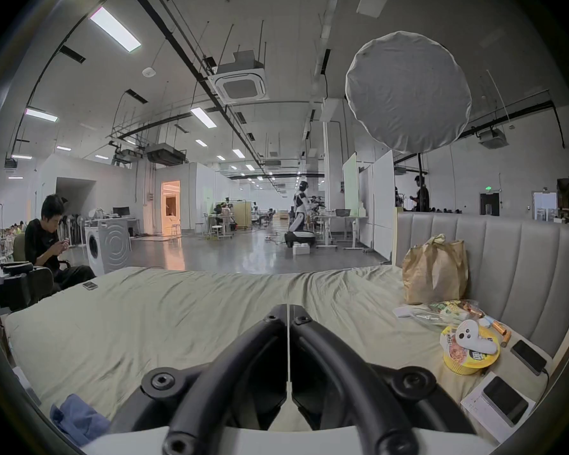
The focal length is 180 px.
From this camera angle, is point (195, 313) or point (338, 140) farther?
point (338, 140)

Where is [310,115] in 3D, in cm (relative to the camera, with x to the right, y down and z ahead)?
(94.3, -411.4, 582.4)

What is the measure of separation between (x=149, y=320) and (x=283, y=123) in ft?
24.845

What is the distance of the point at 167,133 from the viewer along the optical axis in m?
5.683

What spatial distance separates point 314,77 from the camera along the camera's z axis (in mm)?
3481

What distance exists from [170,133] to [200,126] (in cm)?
132.8

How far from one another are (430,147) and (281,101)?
6.199 metres

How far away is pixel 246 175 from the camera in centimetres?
748.2

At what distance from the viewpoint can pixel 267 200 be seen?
24.882 ft

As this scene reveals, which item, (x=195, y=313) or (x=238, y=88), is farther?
(x=238, y=88)

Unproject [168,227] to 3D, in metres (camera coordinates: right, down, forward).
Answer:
(-4.747, -0.025, 6.441)

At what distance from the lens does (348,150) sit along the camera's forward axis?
5761 mm

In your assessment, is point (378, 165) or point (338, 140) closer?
point (378, 165)

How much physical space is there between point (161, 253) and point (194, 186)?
3606mm

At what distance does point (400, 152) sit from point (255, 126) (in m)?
7.071

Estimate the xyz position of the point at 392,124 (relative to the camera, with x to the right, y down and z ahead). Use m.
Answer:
(0.692, -0.672, 0.911)

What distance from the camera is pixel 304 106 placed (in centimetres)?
560.3

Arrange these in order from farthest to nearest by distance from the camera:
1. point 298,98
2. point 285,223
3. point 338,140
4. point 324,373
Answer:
point 285,223 > point 338,140 > point 298,98 > point 324,373

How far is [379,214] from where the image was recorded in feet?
9.861

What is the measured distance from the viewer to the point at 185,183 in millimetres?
6508

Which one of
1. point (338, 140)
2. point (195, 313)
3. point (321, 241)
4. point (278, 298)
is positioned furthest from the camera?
point (338, 140)

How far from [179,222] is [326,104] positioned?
6711mm

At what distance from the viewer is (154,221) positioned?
6.420 metres
